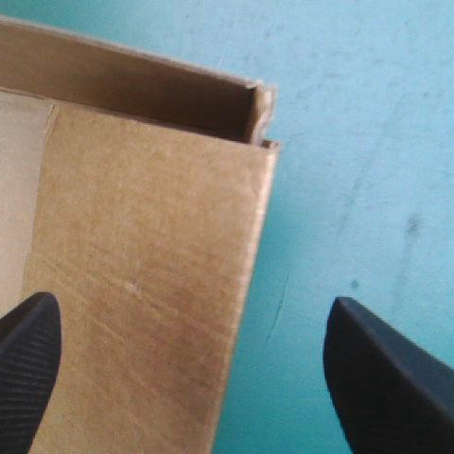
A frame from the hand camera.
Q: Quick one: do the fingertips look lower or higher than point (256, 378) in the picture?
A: The fingertips are higher in the picture.
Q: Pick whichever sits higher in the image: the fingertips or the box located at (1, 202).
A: In the image, the box located at (1, 202) appears higher than the fingertips.
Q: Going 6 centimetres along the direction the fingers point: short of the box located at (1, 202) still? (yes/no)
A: yes
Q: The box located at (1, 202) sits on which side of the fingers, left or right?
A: Left, judging by the image.
